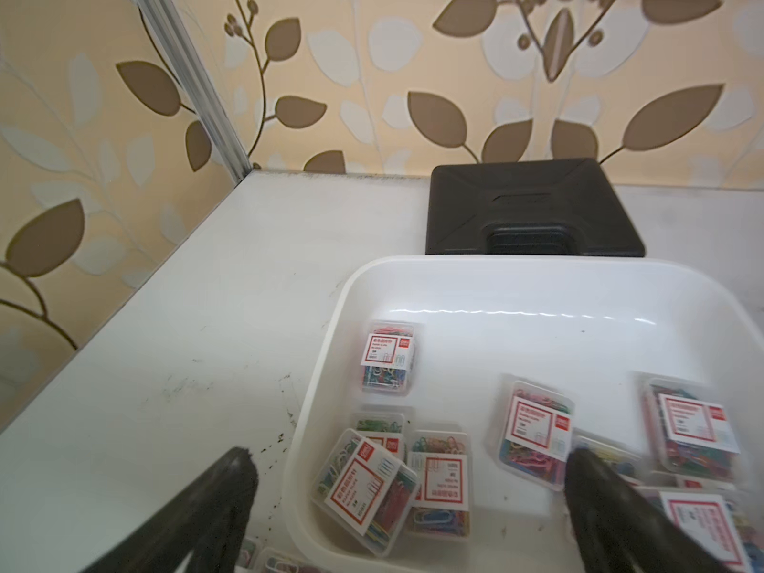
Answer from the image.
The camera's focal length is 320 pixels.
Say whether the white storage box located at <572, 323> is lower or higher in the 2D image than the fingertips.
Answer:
The white storage box located at <572, 323> is higher in the 2D image.
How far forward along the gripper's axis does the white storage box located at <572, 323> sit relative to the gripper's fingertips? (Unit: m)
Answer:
It's 0.224 m.
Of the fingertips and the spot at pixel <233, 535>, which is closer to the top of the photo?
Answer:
The fingertips are nearer the top of the photo than the spot at pixel <233, 535>.
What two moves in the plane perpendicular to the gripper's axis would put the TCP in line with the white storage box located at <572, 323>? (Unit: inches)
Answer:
Move 6.8 in right and 3.9 in down.
